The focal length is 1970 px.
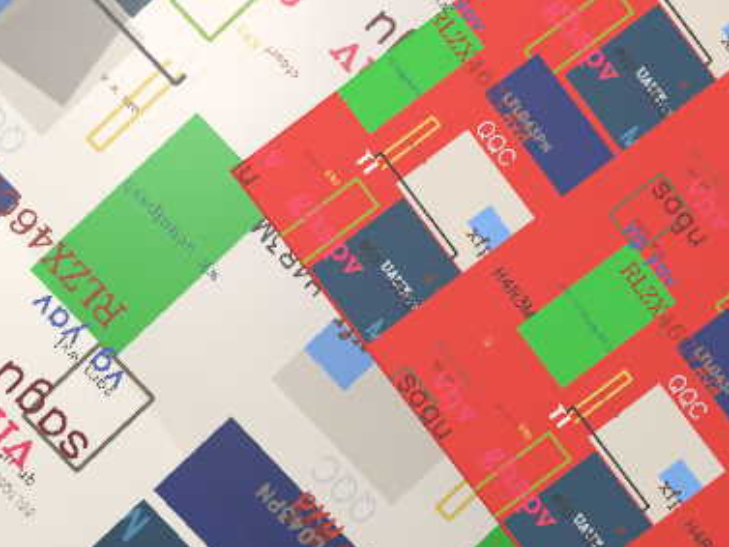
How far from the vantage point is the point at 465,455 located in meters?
0.60

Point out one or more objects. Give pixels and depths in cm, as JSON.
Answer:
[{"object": "box", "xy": [679, 292], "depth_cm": 59.8}]

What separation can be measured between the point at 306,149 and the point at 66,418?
0.16m

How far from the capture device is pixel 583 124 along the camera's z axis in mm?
594

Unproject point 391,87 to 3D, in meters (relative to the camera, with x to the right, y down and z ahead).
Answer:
(0.008, -0.056, 0.592)

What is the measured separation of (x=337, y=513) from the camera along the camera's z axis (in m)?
0.70

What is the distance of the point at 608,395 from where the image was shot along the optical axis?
60.0cm

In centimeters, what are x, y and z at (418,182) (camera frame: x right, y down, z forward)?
(1.6, -2.7, 59.4)

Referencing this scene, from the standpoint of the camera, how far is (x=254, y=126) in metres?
0.69

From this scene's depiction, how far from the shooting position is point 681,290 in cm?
59.8

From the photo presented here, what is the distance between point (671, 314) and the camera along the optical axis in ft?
1.96

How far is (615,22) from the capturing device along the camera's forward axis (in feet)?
1.94
